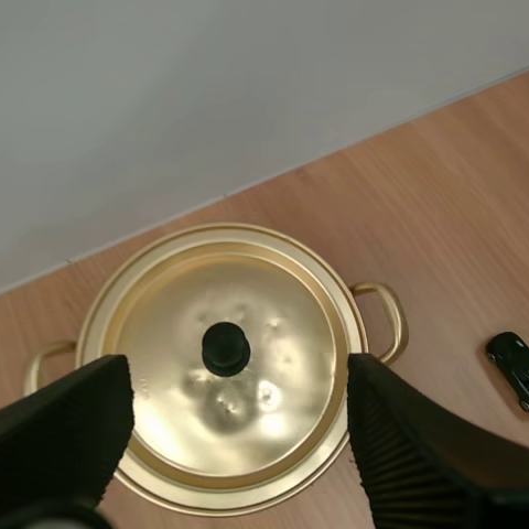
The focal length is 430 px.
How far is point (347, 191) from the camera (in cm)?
38.9
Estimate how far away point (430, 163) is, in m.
0.41
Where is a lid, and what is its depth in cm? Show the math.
Position in the image: (260, 331)
Opposite edges: (178, 233), (277, 503)
Size in the image = sqrt((277 - 178)**2 + (503 - 233)**2) = 288 px
Actual size ~ 16.7 cm
Depth = focal length * actual size / size in the image = 430 * 16.7 / 288 = 24.9 cm
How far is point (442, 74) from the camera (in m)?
0.39
